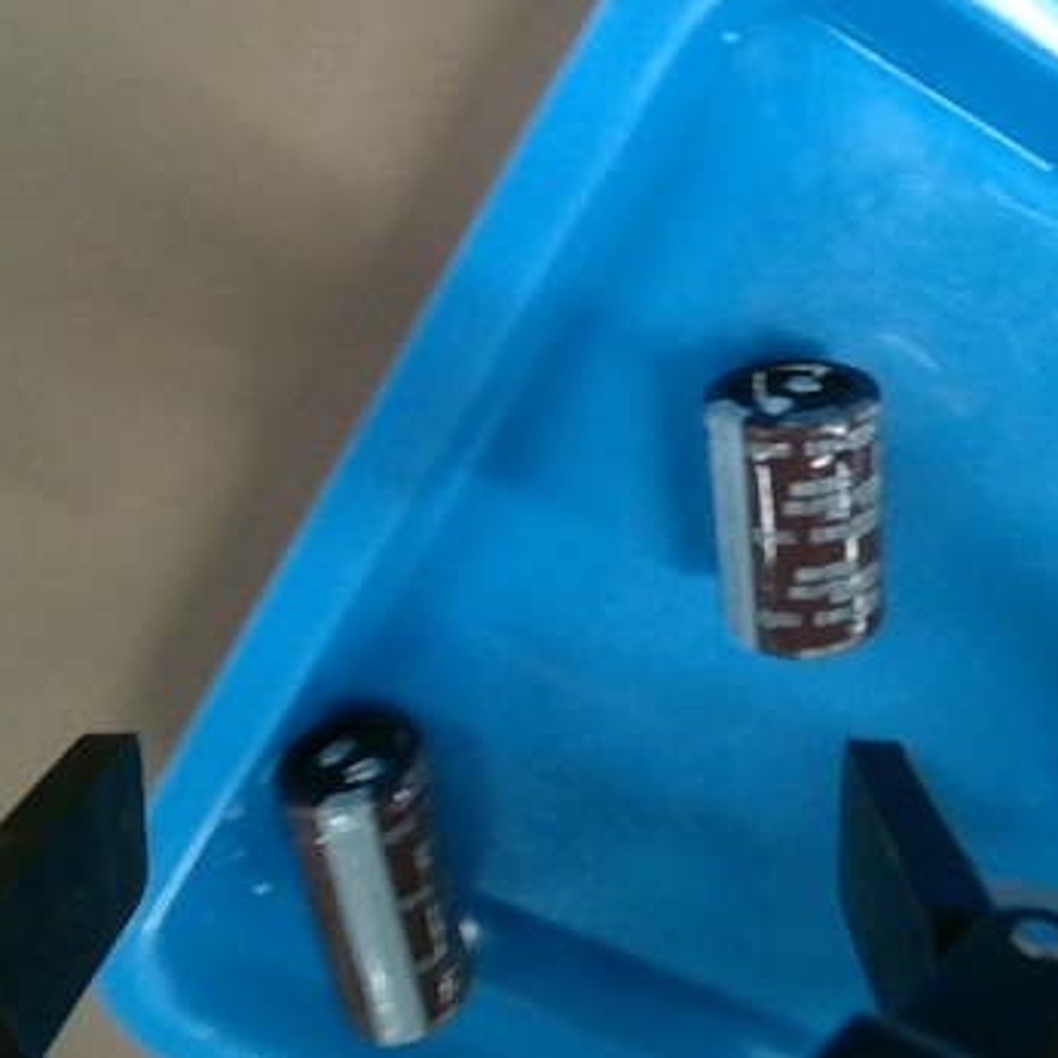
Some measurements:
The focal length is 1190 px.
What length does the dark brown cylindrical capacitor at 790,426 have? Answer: about 5.1 cm
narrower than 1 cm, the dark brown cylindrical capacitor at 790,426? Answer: no
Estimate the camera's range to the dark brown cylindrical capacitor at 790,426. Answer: about 19.1 cm
